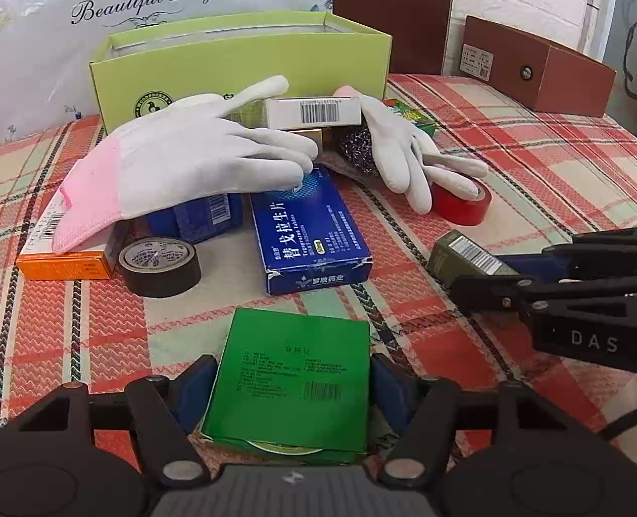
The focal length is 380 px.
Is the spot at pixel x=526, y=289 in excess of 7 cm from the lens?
Yes
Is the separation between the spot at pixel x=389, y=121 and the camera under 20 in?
Yes
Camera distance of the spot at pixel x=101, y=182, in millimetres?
Looks like 188 mm.
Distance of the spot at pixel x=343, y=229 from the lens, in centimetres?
That's 21.2 cm.
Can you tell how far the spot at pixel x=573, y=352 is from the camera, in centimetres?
Its depth is about 12.3 cm.
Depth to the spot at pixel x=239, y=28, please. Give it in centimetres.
39.5 cm.
